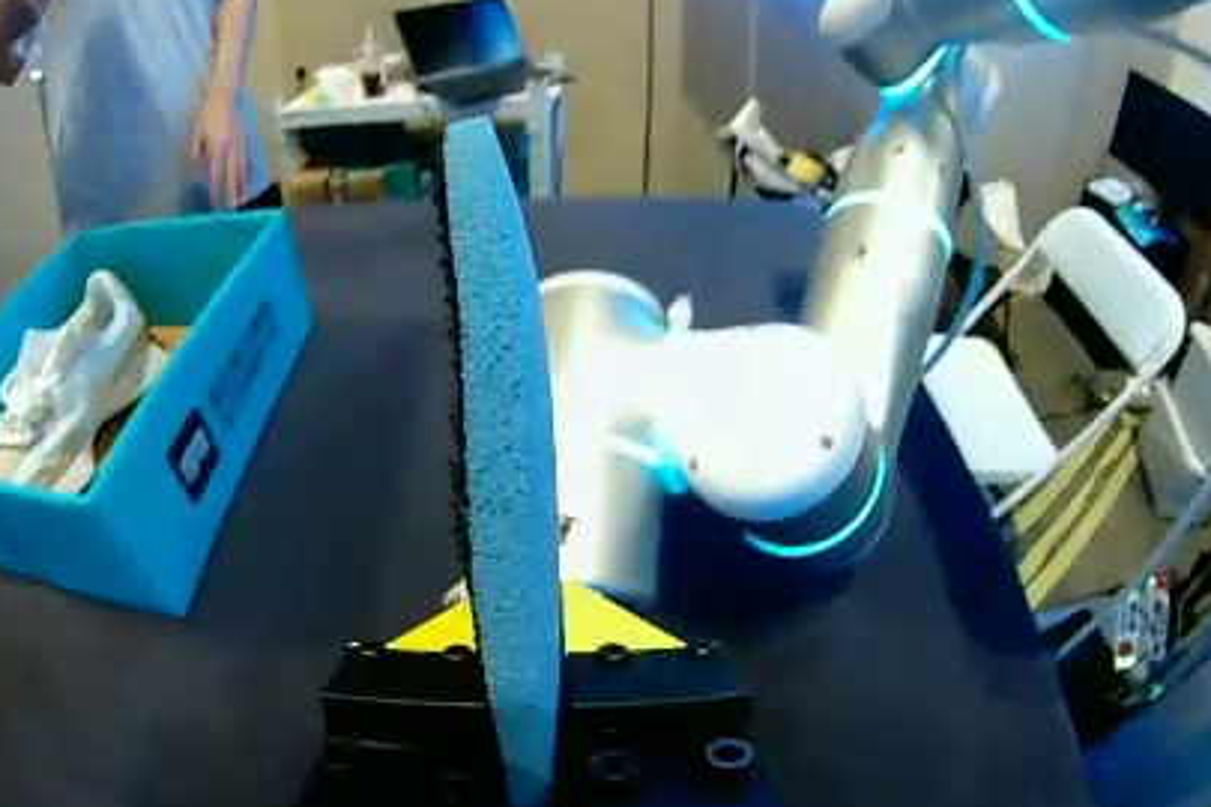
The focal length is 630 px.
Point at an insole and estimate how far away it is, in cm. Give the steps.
Position in the image: (491, 360)
Edges: (471, 583), (561, 577)
Size in the image = √((561 − 471)² + (583 − 577)²) = 90 px
Actual size ≈ 1.1 cm
Depth = focal length × actual size ÷ size in the image = 630 × 1.1 ÷ 90 = 7.7 cm
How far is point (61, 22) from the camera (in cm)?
64.2
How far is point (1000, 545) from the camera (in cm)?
39.8
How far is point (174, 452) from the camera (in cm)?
39.3
